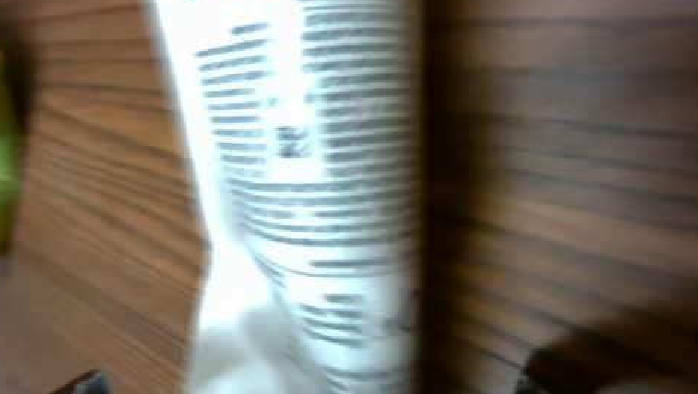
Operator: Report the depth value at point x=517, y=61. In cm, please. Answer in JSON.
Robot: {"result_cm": 9}
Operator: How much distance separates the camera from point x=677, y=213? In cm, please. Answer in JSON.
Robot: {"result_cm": 8}
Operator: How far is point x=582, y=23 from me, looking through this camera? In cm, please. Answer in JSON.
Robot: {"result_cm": 8}
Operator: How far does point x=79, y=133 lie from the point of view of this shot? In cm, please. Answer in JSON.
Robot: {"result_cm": 17}
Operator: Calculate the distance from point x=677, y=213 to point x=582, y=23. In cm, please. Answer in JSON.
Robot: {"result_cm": 3}
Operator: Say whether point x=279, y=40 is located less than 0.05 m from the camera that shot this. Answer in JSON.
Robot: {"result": false}
